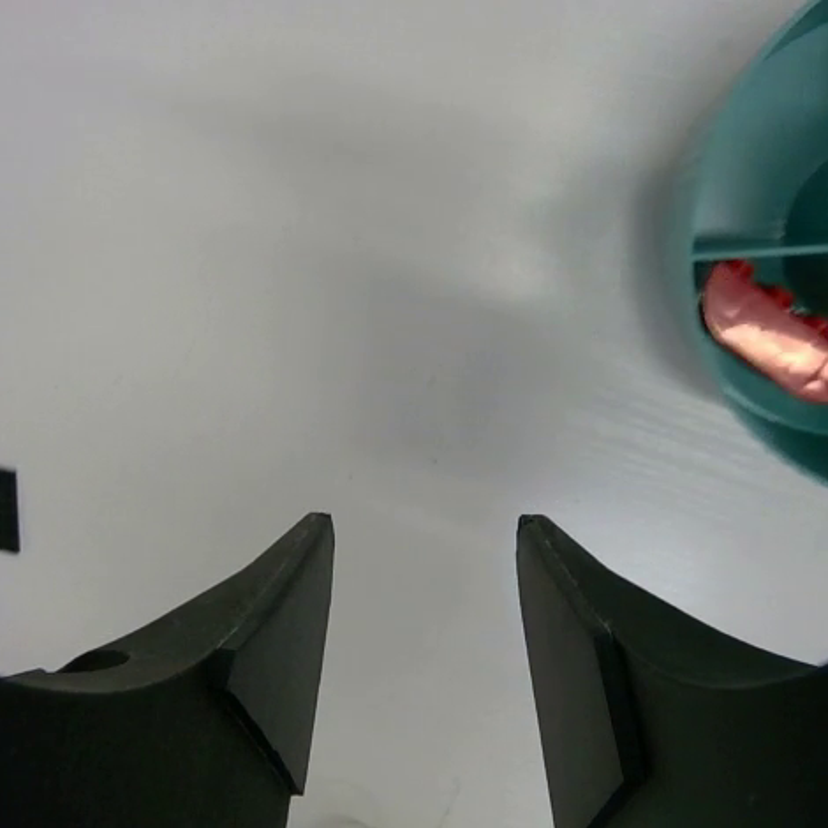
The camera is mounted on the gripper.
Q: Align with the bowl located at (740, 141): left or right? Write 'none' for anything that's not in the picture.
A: right
